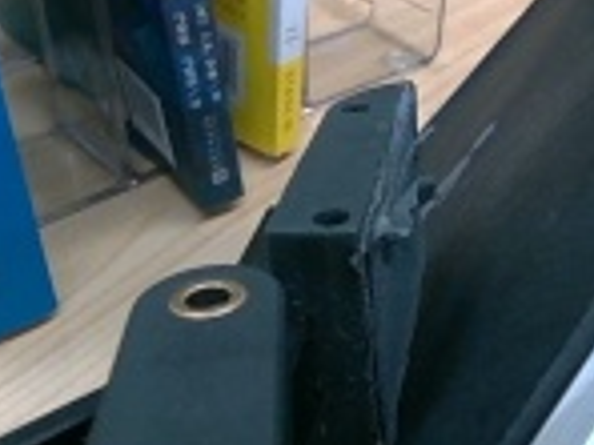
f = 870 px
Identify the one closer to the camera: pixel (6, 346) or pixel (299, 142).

pixel (6, 346)

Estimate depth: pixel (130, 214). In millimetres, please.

about 322 mm

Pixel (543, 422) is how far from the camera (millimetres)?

about 69 mm

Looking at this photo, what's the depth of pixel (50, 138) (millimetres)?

about 353 mm

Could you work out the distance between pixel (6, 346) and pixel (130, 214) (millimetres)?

about 65 mm

